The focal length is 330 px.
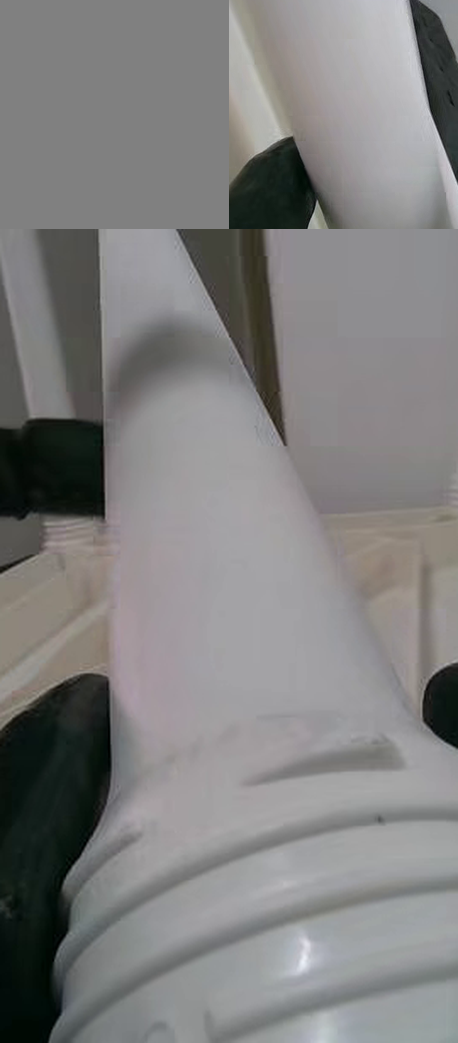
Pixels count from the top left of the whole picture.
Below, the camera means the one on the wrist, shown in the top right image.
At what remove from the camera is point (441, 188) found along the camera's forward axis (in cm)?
7.6

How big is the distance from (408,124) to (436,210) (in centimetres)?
2.4

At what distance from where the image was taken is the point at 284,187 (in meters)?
0.07

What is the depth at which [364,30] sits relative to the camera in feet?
0.22

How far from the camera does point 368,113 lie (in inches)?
2.77

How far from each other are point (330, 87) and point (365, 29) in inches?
0.56

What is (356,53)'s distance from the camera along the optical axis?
0.07 meters

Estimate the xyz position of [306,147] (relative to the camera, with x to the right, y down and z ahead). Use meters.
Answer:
(-0.009, 0.008, 0.079)

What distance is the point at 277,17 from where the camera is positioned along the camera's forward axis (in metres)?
0.07

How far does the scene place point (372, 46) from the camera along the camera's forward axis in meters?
0.07

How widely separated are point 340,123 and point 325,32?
19mm

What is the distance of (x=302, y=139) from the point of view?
0.260ft

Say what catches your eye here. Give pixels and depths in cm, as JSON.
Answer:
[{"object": "leg", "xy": [356, 96], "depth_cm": 7.0}]

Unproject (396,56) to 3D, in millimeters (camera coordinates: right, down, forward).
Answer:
(12, -13, 70)
